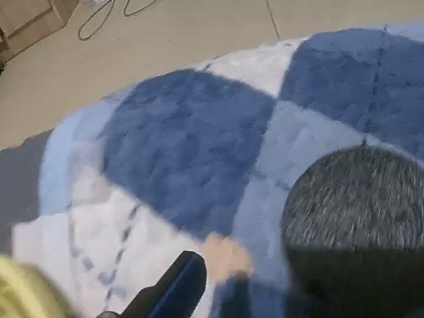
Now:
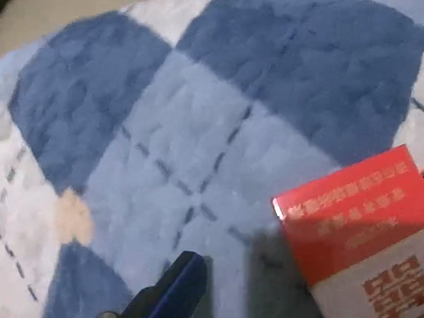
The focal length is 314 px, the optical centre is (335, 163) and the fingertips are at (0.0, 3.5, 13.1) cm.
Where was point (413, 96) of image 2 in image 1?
out of view
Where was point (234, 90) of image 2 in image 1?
[348, 127]
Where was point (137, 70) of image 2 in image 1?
[249, 120]
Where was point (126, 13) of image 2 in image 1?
[206, 70]
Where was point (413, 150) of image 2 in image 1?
out of view
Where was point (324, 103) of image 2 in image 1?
[416, 127]
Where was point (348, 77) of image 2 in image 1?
out of view
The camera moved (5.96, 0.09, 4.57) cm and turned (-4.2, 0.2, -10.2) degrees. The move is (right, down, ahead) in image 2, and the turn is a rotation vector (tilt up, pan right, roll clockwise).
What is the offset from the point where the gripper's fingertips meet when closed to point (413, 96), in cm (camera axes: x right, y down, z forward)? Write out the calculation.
Match in image 1: out of view, so can't triangulate
Estimated depth ≈ 15.2 cm
Right of the camera ≈ 3.9 cm
Down from the camera ≈ -3.4 cm
From the fingertips = (right, down, depth) - fingertips = (3.9, -3.4, 15.2) - (0.0, 3.5, 13.1) = (3.9, -6.9, 2.1) cm
Between the fingers? no
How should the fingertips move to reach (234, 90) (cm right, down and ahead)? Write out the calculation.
Match in image 1: (348, 127)
Lens distortion: small
Corrected for the turn = (348, 127) rotated by (4.2, -0.2, 10.2) degrees = (355, 106)
Disparity in x = 355 - 234 = 121 px
Pixels from centre = 355 - 335 = 20 px
Depth = (focal length * move right - pixels from centre * move ahead) / disparity = (314 * 5.96 - 20 * 4.57) / 121 = (1871.44 - 91.4) / 121 = 1780.04 / 121 = 14.7 cm
Right of the camera ≈ -5.0 cm
Down from the camera ≈ -3.6 cm
From the fingertips = (right, down, depth) - fingertips = (-5.0, -3.6, 14.7) - (0.0, 3.5, 13.1) = (-5.0, -7.1, 1.6) cm
Between the fingers? no
